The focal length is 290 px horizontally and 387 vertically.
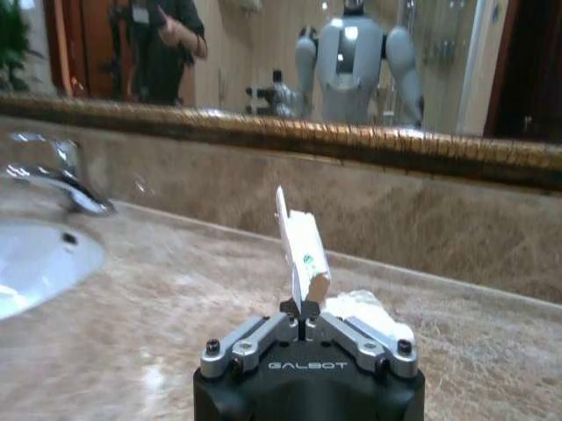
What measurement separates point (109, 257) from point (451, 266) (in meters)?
0.565

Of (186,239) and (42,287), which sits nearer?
(42,287)

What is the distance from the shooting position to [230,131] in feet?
1.811

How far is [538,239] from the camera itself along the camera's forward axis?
1.402 ft

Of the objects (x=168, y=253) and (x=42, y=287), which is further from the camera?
(x=168, y=253)

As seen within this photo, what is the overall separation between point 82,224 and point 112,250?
15.8 centimetres

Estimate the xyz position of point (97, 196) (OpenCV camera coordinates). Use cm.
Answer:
(-40.6, -3.3, 62.5)

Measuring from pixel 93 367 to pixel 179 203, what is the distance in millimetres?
376

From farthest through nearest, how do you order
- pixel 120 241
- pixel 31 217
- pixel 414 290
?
1. pixel 31 217
2. pixel 120 241
3. pixel 414 290

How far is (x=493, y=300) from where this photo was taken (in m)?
0.435

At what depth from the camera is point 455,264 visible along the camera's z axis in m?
0.471

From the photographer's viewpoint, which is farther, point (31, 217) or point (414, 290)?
point (31, 217)

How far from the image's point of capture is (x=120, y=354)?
295mm

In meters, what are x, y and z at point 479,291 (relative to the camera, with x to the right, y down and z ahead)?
(0.315, 0.091, 0.452)

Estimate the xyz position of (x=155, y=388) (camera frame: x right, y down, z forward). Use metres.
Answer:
(-0.118, 0.120, 0.265)

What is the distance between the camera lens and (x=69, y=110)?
2.227 feet

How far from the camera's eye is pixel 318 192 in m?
0.525

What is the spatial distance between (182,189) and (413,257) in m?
0.471

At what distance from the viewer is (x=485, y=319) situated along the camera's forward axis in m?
0.390

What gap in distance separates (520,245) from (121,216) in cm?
73.8

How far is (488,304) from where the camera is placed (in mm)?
421

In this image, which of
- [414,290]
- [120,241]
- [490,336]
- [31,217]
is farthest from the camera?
[31,217]

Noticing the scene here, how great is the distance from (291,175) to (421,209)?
0.229 meters
